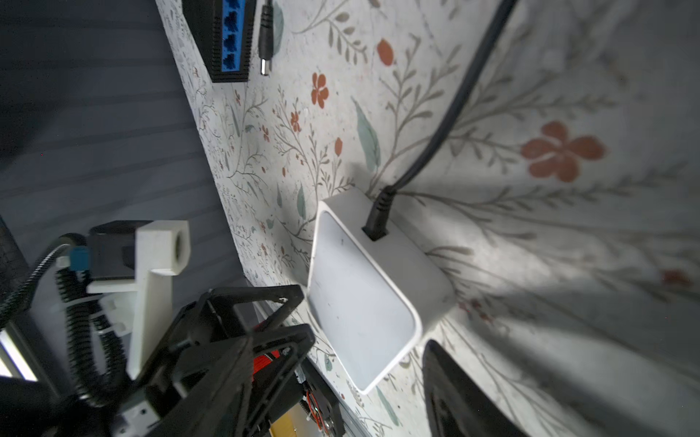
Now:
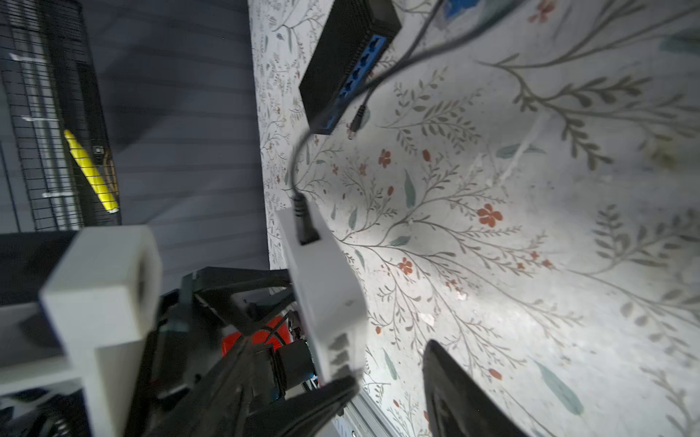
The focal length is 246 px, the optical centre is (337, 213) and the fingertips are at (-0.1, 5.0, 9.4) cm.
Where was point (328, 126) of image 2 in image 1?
[238, 66]
